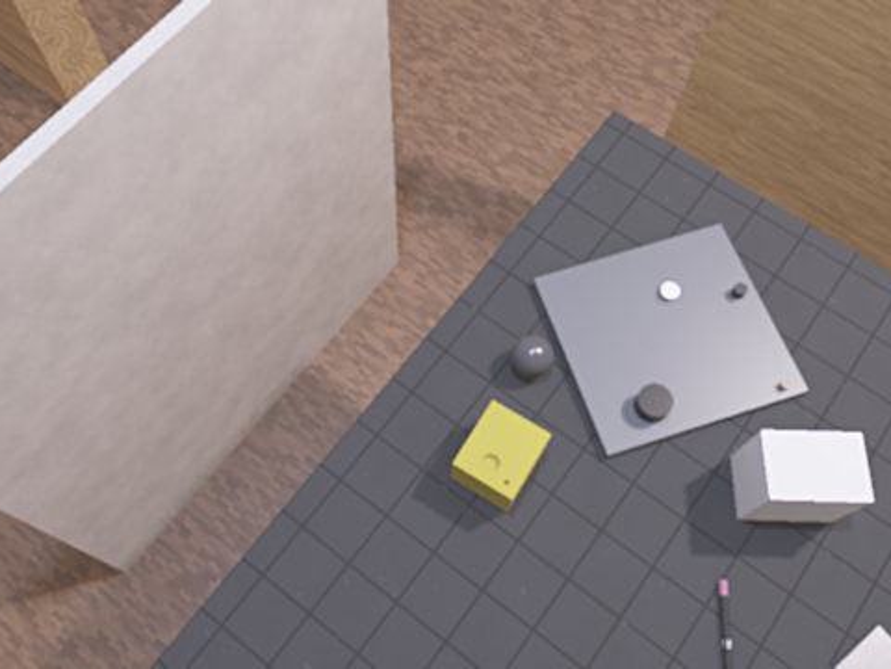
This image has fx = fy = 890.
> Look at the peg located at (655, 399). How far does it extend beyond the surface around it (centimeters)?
~2 centimetres
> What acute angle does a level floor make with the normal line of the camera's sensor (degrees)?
~67 degrees
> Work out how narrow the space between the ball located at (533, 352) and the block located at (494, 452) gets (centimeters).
~5 centimetres
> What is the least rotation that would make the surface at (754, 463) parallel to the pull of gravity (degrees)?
~0 degrees
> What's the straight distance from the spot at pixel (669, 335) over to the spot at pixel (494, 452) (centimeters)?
~22 centimetres
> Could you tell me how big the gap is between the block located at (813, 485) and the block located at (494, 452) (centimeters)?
~17 centimetres
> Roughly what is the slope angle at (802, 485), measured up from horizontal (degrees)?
~0 degrees
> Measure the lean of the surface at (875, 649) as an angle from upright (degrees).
~90 degrees
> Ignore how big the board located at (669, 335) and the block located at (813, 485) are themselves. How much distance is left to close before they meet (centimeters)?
~3 centimetres
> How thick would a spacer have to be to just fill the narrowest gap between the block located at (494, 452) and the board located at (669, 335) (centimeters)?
~5 centimetres
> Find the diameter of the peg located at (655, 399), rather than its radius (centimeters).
~3 centimetres
